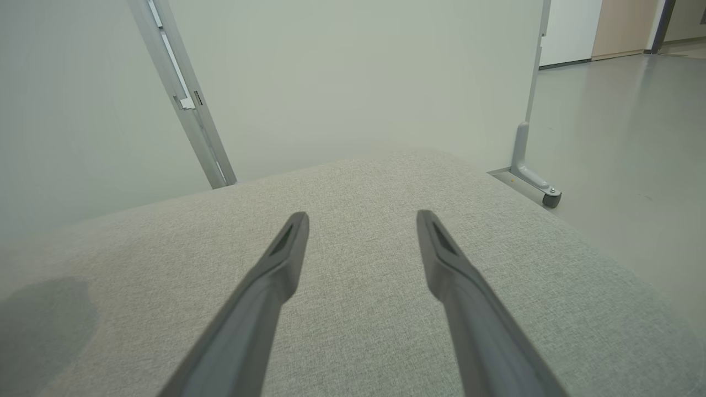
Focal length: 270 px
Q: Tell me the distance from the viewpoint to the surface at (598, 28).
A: Roughly 278.8 cm
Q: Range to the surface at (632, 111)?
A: Roughly 160.9 cm
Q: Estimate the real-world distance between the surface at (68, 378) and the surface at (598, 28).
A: Roughly 438.8 cm
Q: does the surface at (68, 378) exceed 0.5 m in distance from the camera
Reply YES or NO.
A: NO
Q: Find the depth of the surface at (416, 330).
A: Roughly 20.9 cm
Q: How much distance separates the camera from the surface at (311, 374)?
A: Roughly 19.1 cm
